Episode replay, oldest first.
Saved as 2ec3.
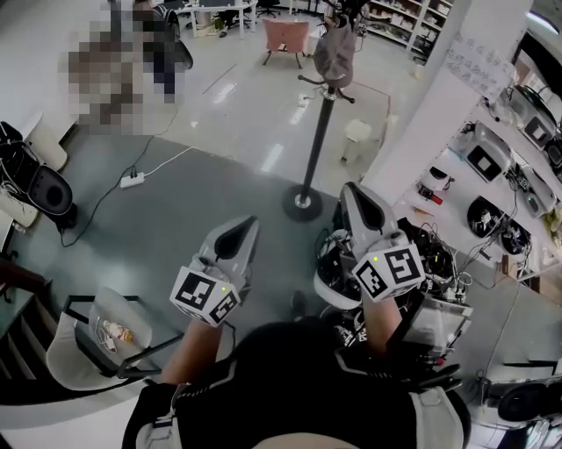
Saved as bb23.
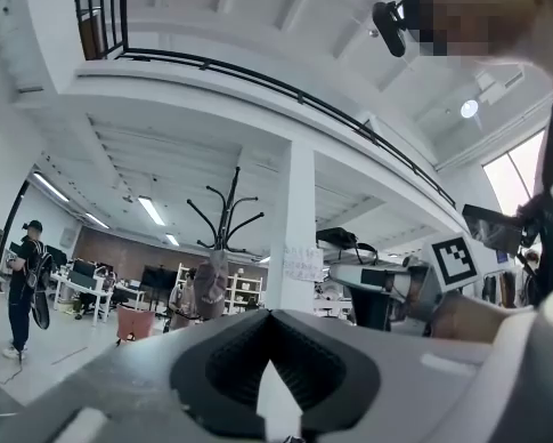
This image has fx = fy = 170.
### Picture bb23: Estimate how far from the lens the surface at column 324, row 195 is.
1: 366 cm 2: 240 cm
2

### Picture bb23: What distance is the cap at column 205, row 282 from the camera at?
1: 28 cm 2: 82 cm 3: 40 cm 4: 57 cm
4

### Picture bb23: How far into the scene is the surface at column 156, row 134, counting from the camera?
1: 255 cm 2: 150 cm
2

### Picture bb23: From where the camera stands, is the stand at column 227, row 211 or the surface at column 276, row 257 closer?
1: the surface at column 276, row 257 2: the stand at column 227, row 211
2

